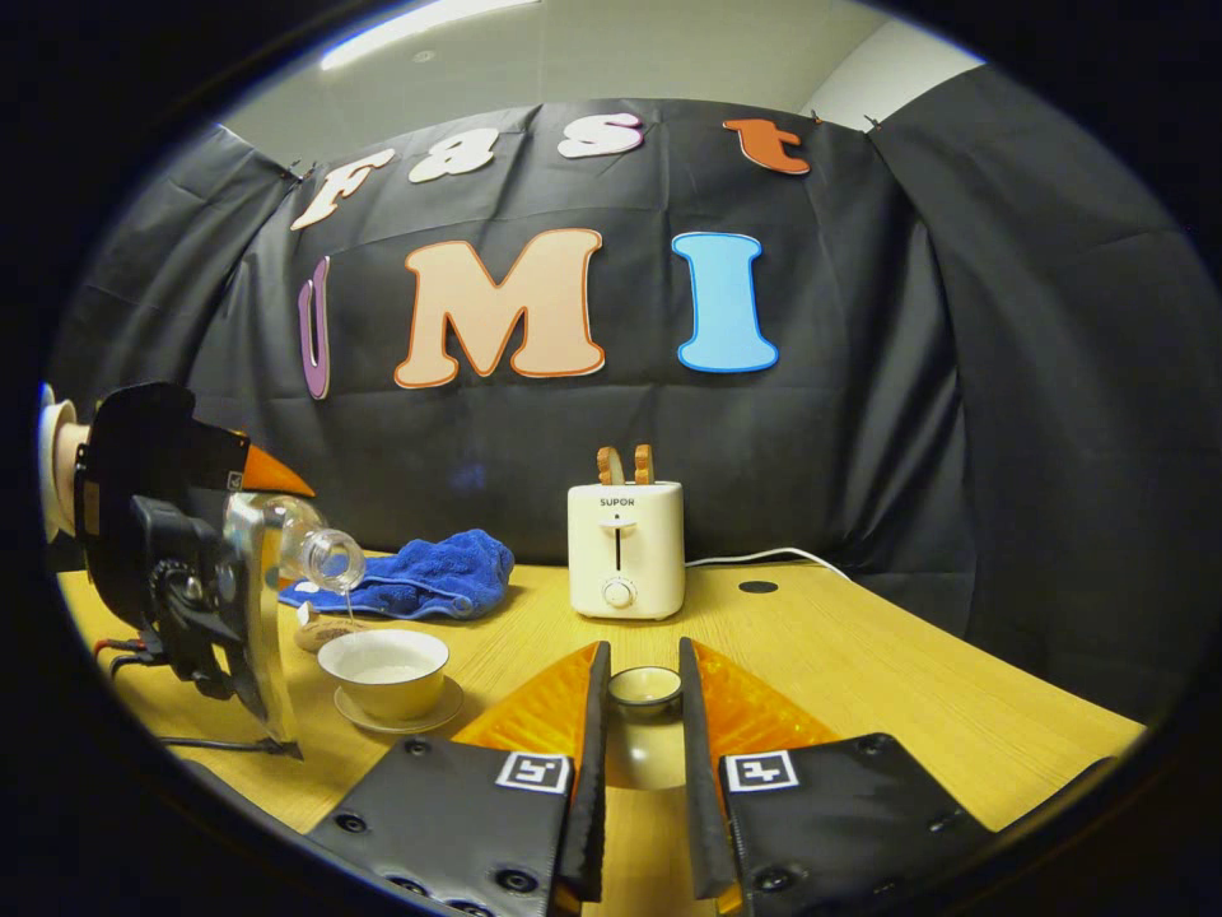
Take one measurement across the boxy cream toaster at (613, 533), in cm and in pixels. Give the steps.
Physical size: about 13.0 cm
Edge pixels: (568, 533), (682, 533)
Size in the image = 682 - 568 = 114 px
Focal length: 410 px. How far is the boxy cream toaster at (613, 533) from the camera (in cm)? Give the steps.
Depth = focal length * physical size / size in the image = 410 * 13.0 / 114 = 46.8 cm
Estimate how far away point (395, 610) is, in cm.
37.4
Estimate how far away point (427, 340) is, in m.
0.652
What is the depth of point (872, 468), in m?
0.639
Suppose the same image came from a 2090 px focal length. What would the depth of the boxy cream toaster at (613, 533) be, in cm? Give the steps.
Depth = focal length * physical size / size in the image = 2090 * 13.0 / 114 = 238.3 cm
